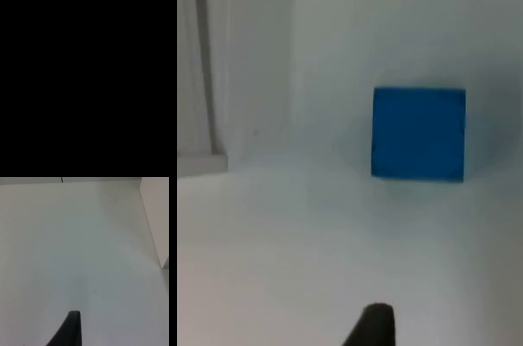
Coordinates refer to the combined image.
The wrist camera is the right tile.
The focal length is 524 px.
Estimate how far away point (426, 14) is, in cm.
33.4
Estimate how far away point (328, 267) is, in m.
0.332
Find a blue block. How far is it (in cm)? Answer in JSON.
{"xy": [419, 134], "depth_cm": 27.8}
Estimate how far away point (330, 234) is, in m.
0.333
